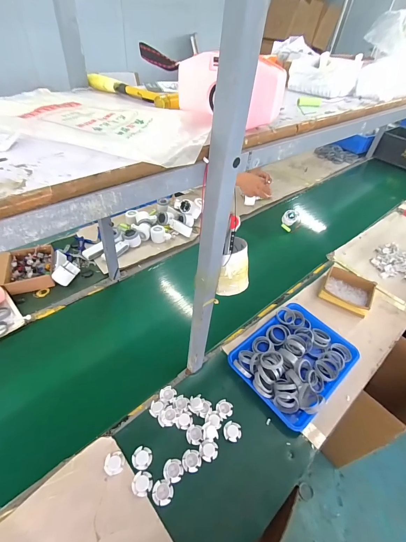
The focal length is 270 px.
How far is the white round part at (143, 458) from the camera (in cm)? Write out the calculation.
Opposite edges: (141, 446), (141, 471)
Real span ≈ 5.3 cm
Span in pixels = 471 − 446 = 25 px
Depth = focal length × real span / span in pixels = 270 × 5.3 / 25 = 57.2 cm
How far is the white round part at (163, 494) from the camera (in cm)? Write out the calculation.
Opposite edges: (162, 479), (162, 506)
Real span ≈ 5.4 cm
Span in pixels = 506 − 479 = 27 px
Depth = focal length × real span / span in pixels = 270 × 5.4 / 27 = 54.0 cm
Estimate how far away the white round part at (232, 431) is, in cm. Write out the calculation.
Opposite edges: (232, 421), (232, 442)
Real span ≈ 5.0 cm
Span in pixels = 442 − 421 = 21 px
Depth = focal length × real span / span in pixels = 270 × 5.0 / 21 = 64.3 cm
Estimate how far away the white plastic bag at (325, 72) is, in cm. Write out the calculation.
Opposite edges: (288, 72), (358, 76)
Real span ≈ 17.8 cm
Span in pixels = √((358 − 288)² + (76 − 72)²) = 70 px
Depth = focal length × real span / span in pixels = 270 × 17.8 / 70 = 68.7 cm
